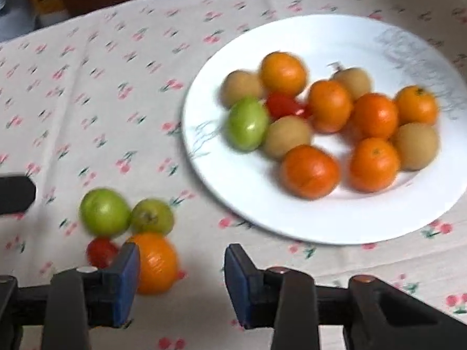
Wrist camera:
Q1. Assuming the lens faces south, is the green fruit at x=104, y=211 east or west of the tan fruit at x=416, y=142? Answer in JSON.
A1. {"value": "east"}

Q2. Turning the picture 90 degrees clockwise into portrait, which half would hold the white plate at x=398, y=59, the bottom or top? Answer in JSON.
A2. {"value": "bottom"}

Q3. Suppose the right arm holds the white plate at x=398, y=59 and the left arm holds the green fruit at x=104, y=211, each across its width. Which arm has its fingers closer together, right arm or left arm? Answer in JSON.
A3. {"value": "left arm"}

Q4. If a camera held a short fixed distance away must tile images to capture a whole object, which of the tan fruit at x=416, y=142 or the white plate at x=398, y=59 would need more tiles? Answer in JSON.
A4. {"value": "the white plate"}

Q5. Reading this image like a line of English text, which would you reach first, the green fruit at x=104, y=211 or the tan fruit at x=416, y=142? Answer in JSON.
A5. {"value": "the green fruit"}

